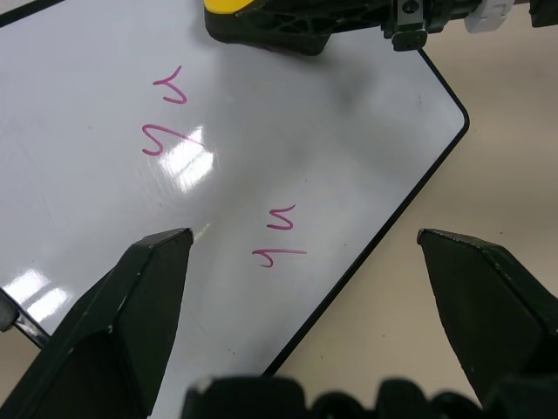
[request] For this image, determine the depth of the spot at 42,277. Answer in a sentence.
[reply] Looking through the camera, the spot at 42,277 is about 13 centimetres away.
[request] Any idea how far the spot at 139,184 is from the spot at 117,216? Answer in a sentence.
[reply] Taking depth into account, the spot at 139,184 and the spot at 117,216 are 2 centimetres apart.
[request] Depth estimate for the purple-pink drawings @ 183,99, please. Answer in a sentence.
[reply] The purple-pink drawings @ 183,99 appear at a camera distance of 17 centimetres.
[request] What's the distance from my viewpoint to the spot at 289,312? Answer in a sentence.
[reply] Judging by eye, the spot at 289,312 is 17 centimetres from the camera.
